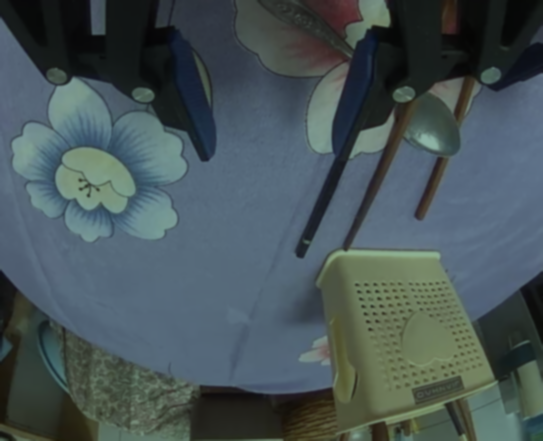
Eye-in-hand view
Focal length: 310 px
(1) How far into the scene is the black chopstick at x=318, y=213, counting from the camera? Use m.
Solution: 0.233 meters
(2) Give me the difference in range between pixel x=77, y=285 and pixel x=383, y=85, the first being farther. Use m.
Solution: 0.201 meters
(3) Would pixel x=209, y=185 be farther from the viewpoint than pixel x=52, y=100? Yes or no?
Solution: Yes
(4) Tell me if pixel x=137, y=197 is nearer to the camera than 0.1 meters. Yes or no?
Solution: No
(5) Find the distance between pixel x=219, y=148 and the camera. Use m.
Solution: 0.190 meters
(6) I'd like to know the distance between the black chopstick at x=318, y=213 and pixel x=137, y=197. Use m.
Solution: 0.137 meters
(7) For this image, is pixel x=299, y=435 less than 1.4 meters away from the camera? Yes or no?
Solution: Yes
